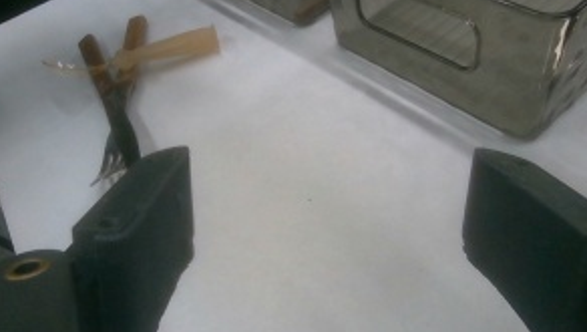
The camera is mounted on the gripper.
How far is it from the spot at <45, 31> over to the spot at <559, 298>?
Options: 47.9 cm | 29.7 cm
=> 47.9 cm
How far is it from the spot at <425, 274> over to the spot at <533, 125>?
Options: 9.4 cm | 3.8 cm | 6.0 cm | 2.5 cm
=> 9.4 cm
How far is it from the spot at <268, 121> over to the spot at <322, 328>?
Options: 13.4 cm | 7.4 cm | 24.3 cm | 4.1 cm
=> 13.4 cm
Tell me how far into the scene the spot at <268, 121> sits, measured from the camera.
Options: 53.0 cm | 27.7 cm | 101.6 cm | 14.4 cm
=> 27.7 cm
